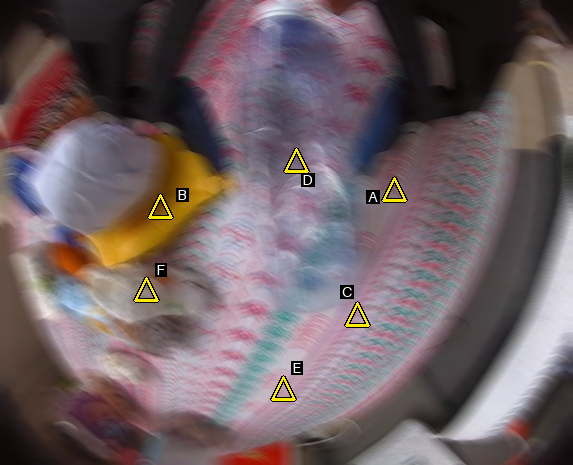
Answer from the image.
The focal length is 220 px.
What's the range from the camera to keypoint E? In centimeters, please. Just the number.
18.4

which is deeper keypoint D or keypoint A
keypoint A

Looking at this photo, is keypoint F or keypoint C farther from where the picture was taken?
keypoint C

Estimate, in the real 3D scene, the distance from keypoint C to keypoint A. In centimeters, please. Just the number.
10.1

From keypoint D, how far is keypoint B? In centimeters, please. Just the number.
9.5

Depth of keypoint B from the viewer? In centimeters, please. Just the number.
12.7

